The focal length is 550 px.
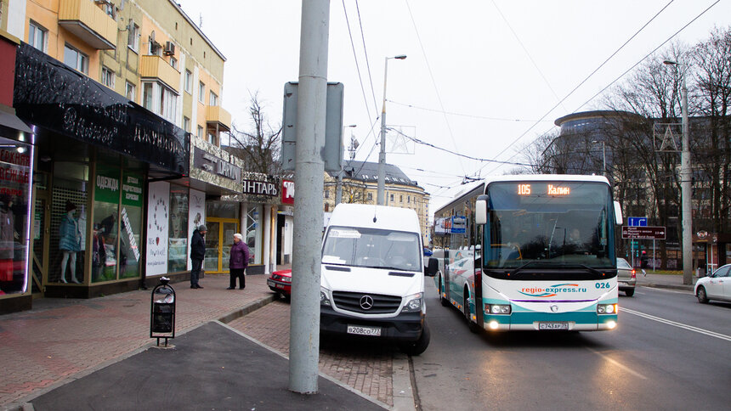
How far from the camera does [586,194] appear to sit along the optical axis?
32.3ft

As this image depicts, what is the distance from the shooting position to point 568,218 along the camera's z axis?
9734 mm

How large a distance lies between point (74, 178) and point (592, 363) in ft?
36.6

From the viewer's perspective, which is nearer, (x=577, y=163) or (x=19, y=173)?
(x=19, y=173)

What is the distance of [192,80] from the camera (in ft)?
89.4

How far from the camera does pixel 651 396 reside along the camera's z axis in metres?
6.33

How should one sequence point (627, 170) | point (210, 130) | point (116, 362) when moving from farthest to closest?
point (627, 170) → point (210, 130) → point (116, 362)

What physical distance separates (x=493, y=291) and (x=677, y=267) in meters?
52.1

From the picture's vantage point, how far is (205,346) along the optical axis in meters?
7.41

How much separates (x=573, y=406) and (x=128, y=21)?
2084 cm

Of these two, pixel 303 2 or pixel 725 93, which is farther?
pixel 725 93

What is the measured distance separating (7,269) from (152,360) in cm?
481

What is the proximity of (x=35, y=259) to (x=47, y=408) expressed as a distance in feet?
27.6

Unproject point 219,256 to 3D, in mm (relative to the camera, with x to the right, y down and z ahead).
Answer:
(-6353, 2241, 23812)

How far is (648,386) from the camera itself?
22.2ft

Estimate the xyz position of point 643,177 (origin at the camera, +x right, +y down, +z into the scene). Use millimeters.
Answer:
(22365, -2295, 44031)

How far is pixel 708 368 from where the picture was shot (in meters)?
7.86

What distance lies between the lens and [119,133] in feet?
36.0

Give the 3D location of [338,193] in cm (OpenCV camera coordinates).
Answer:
(-131, -60, 2678)

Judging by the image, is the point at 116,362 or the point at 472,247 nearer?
the point at 116,362

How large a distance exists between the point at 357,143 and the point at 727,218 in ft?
85.0

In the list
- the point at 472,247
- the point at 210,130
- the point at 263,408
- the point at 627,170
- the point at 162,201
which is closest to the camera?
the point at 263,408

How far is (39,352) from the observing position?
21.3 ft
